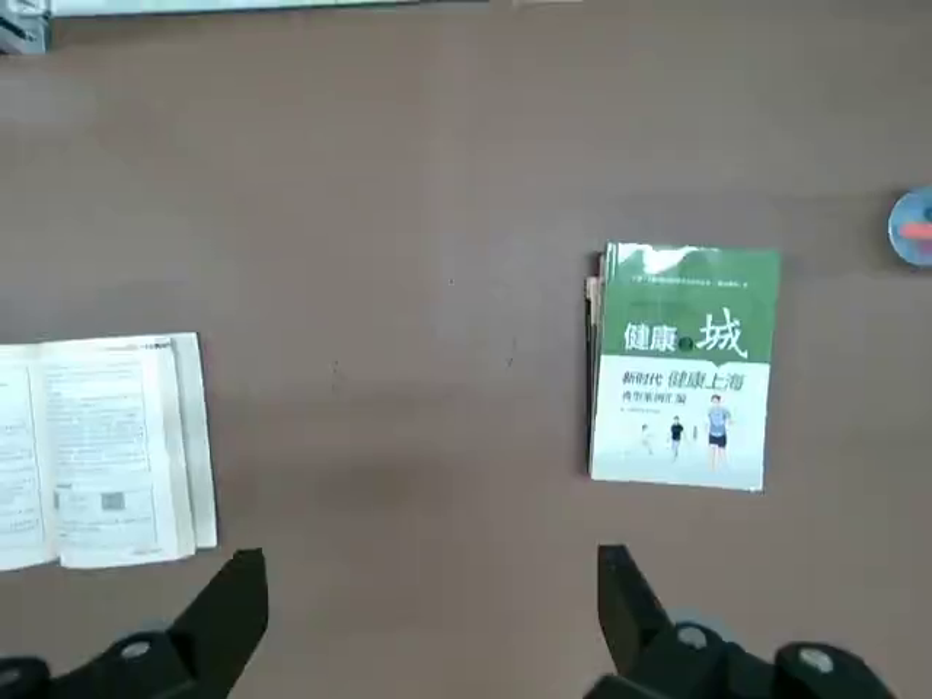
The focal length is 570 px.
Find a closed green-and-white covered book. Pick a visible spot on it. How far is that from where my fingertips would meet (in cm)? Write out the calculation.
Where the fingertips would meet: at (436, 549), depth ≈ 15.6 cm
Closed green-and-white covered book: at (680, 364), depth ≈ 56.5 cm
Ahead = object depth - fingertip depth = 56.5 - 15.6 = 40.9 cm
Right of the fingertips ≈ 22.2 cm
Down from the fingertips ≈ -4.2 cm
Distance = sqrt(ahead^2 + right^2 + down^2) = sqrt(40.9^2 + 22.2^2 + (-4.2)^2) = 46.7 cm
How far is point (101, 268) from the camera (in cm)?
61.2
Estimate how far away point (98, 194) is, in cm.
60.8
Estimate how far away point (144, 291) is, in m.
0.613
